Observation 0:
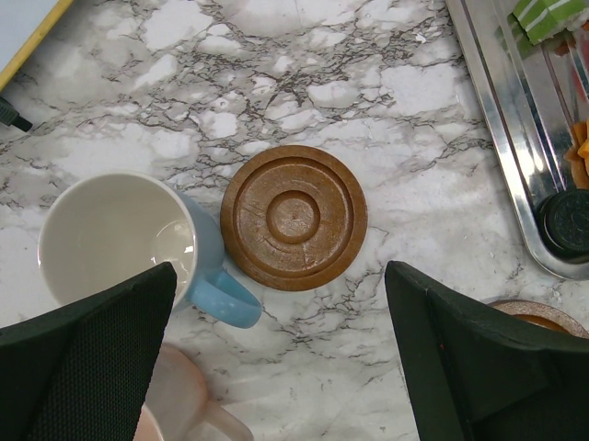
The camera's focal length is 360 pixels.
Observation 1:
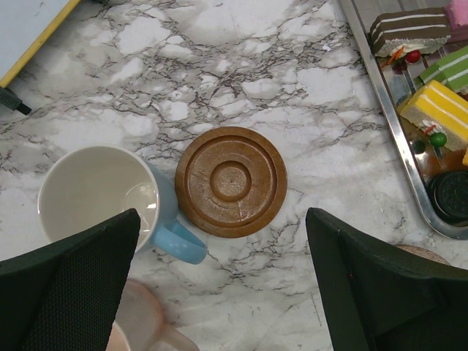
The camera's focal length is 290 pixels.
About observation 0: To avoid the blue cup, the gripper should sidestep right.
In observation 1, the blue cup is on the left.
